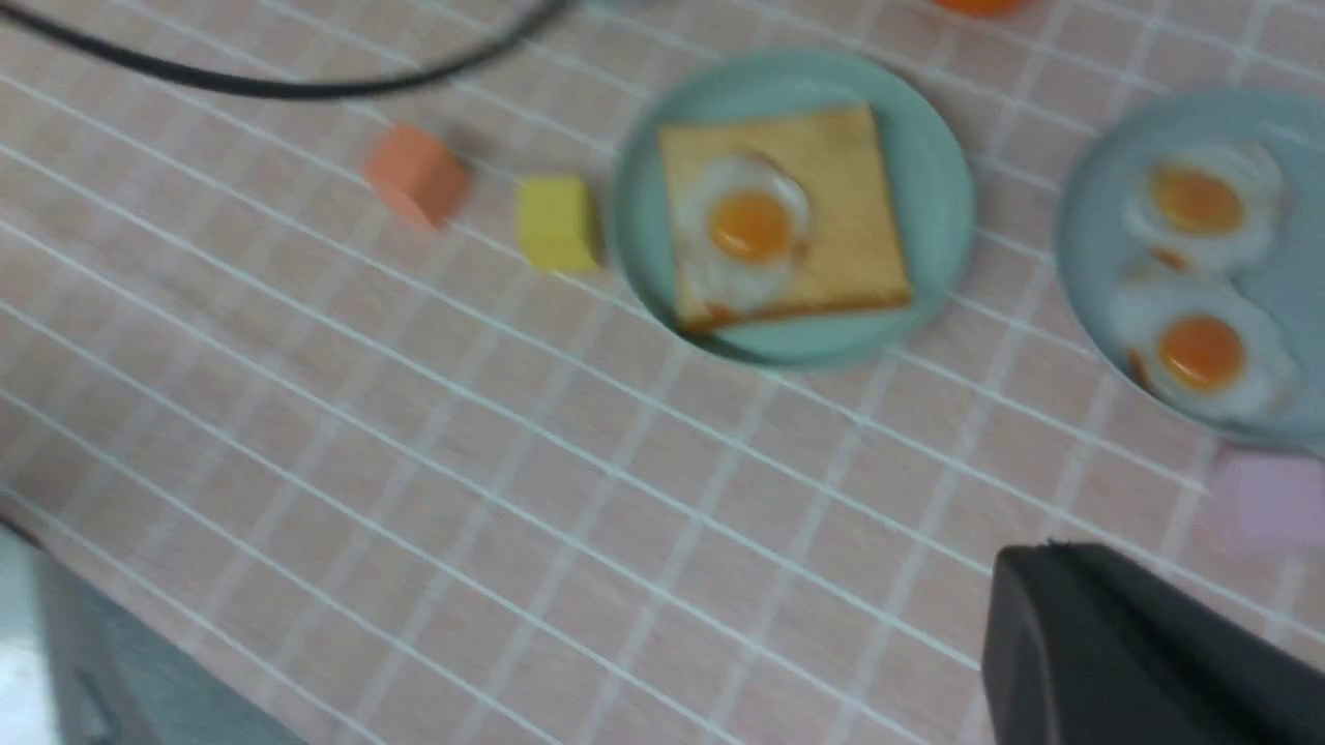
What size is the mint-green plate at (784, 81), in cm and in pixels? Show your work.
Physical span ≈ 18.7 cm
Edges: (609, 209), (973, 209)
Span in pixels = 973 − 609 = 364 px
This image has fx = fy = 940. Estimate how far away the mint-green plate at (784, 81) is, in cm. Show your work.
Depth = focal length × physical span ÷ span in pixels = 940 × 18.7 ÷ 364 = 48.3 cm
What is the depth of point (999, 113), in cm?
51.2
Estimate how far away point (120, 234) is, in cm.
55.0
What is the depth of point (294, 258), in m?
0.531
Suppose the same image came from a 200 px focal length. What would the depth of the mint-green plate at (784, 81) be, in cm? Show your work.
Depth = focal length × physical span ÷ span in pixels = 200 × 18.7 ÷ 364 = 10.3 cm
